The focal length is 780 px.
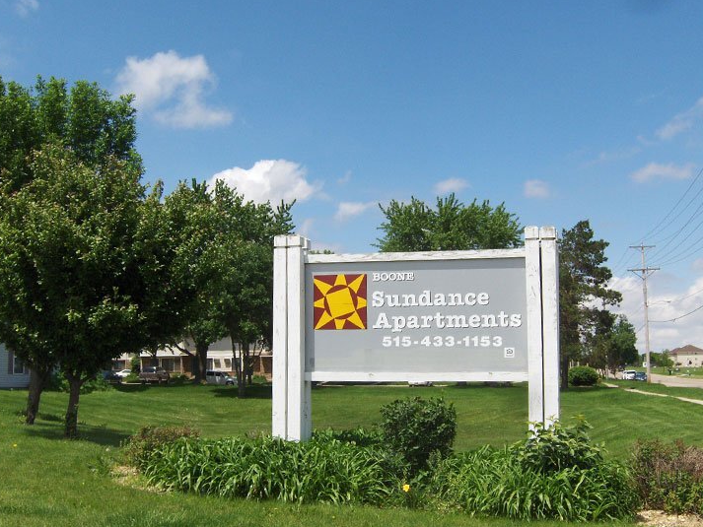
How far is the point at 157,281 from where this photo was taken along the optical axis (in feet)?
46.2

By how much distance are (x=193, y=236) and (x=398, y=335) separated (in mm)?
5271

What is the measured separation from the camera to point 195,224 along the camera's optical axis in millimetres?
14748

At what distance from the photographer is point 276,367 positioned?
36.0 ft

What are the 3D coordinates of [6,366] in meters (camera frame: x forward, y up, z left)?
(35.50, -4.73, 15.77)

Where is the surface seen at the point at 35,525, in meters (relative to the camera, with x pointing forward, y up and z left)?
(7.19, -2.43, 2.93)

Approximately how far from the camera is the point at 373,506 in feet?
28.6

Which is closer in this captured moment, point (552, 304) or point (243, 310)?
point (552, 304)

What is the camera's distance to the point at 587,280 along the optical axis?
6052 centimetres

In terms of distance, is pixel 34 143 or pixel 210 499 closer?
pixel 210 499

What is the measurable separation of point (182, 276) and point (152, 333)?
59.4 inches

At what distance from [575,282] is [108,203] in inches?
1938

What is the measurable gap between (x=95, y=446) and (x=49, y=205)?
4283mm

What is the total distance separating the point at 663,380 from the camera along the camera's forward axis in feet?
260

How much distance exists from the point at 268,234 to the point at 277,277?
1514 inches

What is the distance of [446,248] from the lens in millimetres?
51936

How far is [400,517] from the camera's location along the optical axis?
26.2ft

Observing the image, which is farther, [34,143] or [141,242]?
[34,143]

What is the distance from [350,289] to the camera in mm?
11184

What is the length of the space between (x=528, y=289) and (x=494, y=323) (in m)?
0.67

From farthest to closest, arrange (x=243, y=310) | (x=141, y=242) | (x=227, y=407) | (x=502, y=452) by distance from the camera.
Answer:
1. (x=243, y=310)
2. (x=227, y=407)
3. (x=141, y=242)
4. (x=502, y=452)

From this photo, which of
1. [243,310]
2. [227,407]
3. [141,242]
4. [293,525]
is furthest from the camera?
[243,310]

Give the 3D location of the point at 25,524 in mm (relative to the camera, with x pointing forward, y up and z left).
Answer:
(7216, -2434, 3040)
